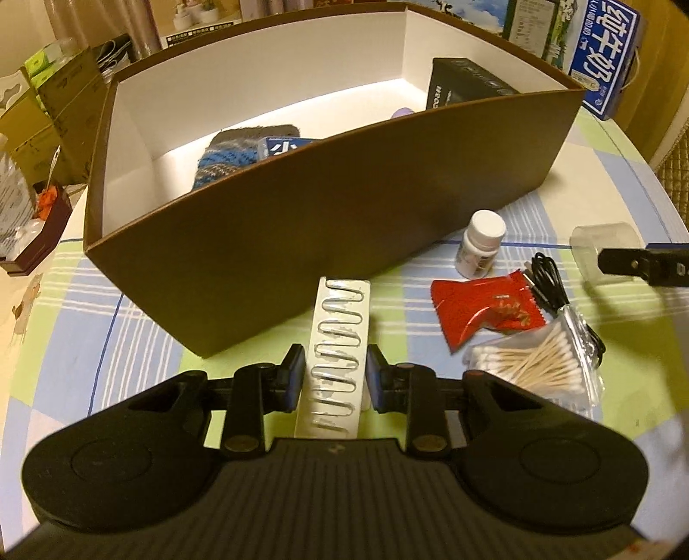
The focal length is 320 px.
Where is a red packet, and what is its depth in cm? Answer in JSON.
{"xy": [478, 312], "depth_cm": 17.5}
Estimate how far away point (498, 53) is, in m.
0.23
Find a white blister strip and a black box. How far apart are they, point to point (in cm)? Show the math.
White blister strip: pixel (339, 345), depth ≈ 13.2 cm
Black box: pixel (465, 86), depth ≈ 23.8 cm
Offset in the image plane ≈ 23.0 cm
Depth offset = 23.8 - 13.2 = 10.6 cm
Straight-line distance = √(offset in the image plane² + depth offset²) = √(23.0² + 10.6²) = 25.3 cm
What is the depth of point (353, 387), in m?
0.12
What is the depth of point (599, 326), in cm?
19.1
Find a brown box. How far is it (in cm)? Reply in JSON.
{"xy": [301, 233], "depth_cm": 14.5}
